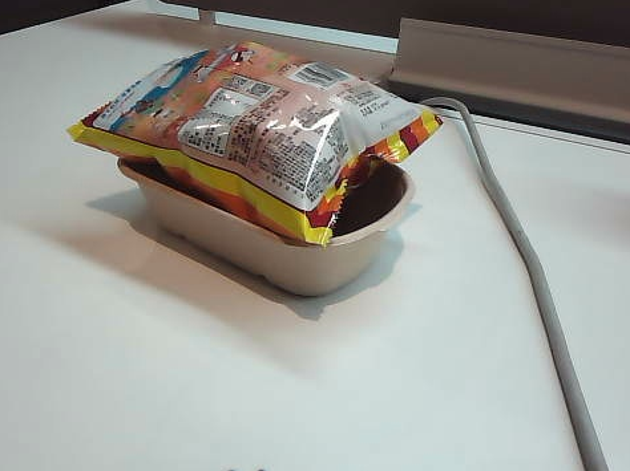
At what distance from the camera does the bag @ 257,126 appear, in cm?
31.6 cm.
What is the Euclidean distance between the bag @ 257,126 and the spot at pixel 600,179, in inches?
11.4 in.
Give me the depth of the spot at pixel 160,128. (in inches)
13.5 in.
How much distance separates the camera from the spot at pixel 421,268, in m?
0.368 m.
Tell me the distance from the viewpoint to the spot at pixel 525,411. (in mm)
274 mm.
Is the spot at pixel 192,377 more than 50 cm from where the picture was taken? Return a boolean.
False
